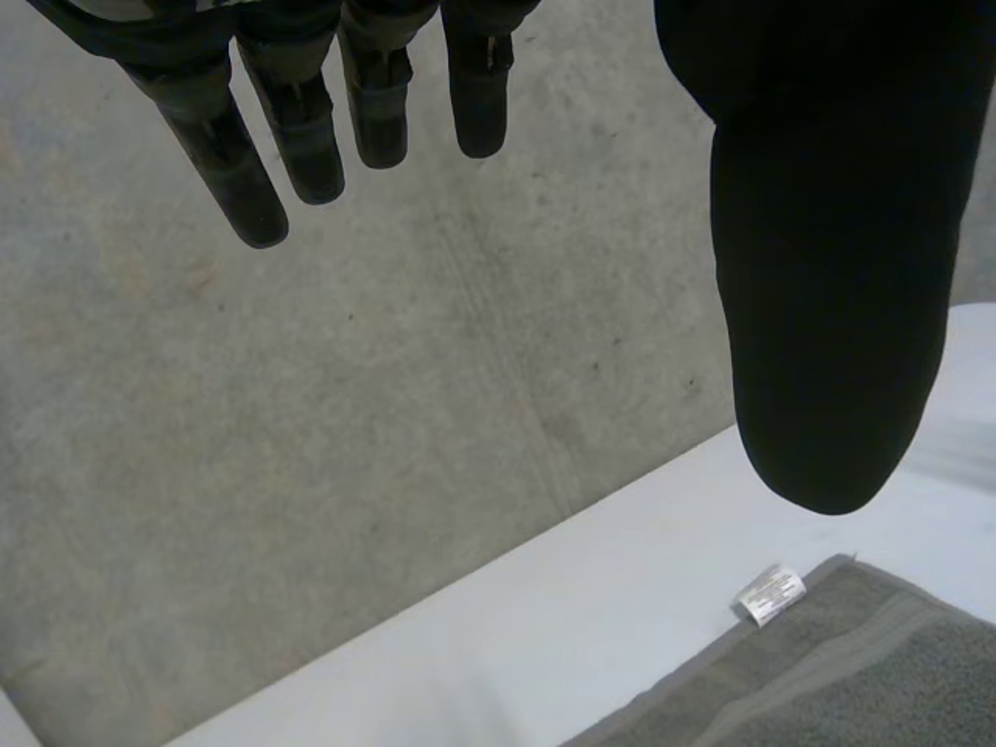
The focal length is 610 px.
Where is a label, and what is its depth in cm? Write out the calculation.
Position in the image: (771, 592)
Edge pixels: (756, 577), (782, 609)
Apparent size = √((782 - 756)² + (609 - 577)²) = 41 px
Actual size ≈ 3.2 cm
Distance = focal length · actual size / apparent size = 610 · 3.2 / 41 = 47.6 cm
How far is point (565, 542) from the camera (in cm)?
67.4
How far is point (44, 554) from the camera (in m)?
0.56
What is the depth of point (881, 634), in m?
0.39
